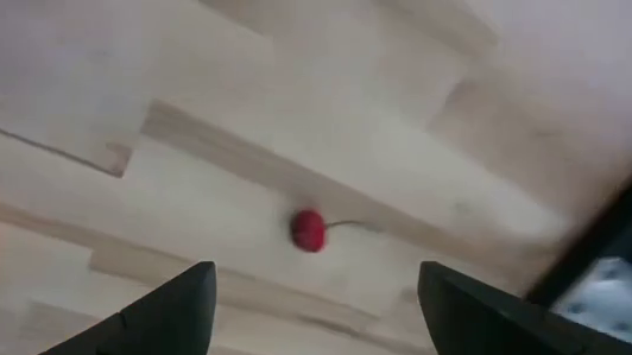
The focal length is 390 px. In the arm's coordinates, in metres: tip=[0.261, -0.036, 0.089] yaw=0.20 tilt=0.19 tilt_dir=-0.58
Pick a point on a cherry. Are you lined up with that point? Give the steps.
Cherry: at (309, 229)
Spot straight below the gripper: (286, 157)
Offset right in the image ≈ 0.011 m
Offset up in the image ≈ -0.034 m
Image right, in the arm's axes = (cos(yaw), sin(yaw)) = (cos(0.20), sin(0.20)) = (0.980, 0.199)
Image up, in the arm's axes = (-sin(yaw), cos(yaw)) = (-0.199, 0.980)
Move = offset right × image right + offset up × image up = 0.011 × (0.980, 0.199) + (-0.034) × (-0.199, 0.980) = (0.018, -0.031) m
Goal = tip + move = (0.261, -0.036) + (0.018, -0.031) = (0.279, -0.067) m
Length of the move = √(0.018² + (-0.031)²) = 0.036 m
Lined up (within 0.02 m)? 0.036 ≥ 0.02, so no
